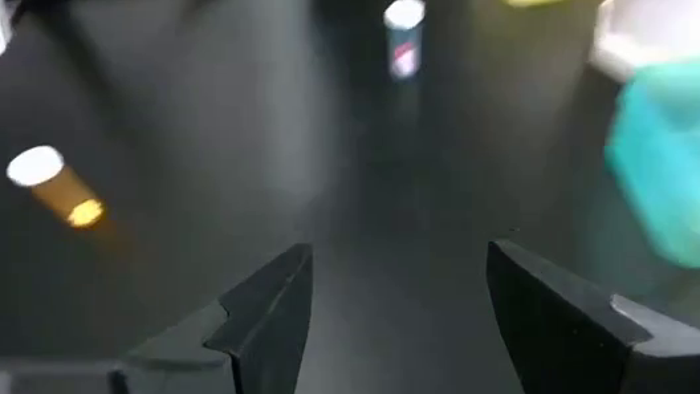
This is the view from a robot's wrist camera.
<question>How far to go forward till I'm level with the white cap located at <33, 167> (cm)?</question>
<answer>15.5 centimetres.</answer>
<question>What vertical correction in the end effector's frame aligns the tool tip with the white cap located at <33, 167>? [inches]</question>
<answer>0.9 inches down.</answer>
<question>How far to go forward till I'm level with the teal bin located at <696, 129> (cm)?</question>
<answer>22.5 centimetres.</answer>
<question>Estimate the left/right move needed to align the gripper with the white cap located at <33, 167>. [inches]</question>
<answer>8.5 inches to the left.</answer>
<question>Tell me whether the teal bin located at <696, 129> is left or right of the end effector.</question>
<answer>Right.</answer>
